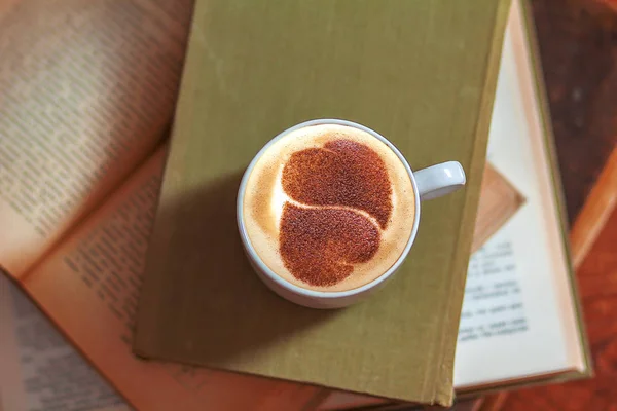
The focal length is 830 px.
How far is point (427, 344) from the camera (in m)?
0.47
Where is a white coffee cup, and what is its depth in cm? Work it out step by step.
Location: (422, 191)
Opposite edges: (261, 277), (457, 162)
Apparent size = sqrt((457 - 261)^2 + (277 - 162)^2) = 227 px
Real size: about 11.3 cm
Depth = focal length * real size / apparent size = 830 * 11.3 / 227 = 41.3 cm
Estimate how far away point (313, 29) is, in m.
0.48
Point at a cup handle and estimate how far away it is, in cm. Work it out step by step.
Location: (439, 180)
Opposite edges: (418, 187), (464, 171)
Apparent size = sqrt((464 - 418)^2 + (187 - 171)^2) = 49 px
Real size: about 2.4 cm
Depth = focal length * real size / apparent size = 830 * 2.4 / 49 = 40.7 cm
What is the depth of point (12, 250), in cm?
52.1
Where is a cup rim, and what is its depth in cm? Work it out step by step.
Location: (281, 278)
Opposite edges: (252, 258), (410, 167)
Apparent size = sqrt((410 - 252)^2 + (258 - 167)^2) = 182 px
Real size: about 8.9 cm
Depth = focal length * real size / apparent size = 830 * 8.9 / 182 = 40.6 cm
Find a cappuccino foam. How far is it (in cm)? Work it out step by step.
Location: (329, 207)
Opposite edges: (245, 200), (413, 215)
Apparent size = sqrt((413 - 245)^2 + (215 - 200)^2) = 169 px
Real size: about 8.4 cm
Depth = focal length * real size / apparent size = 830 * 8.4 / 169 = 41.3 cm
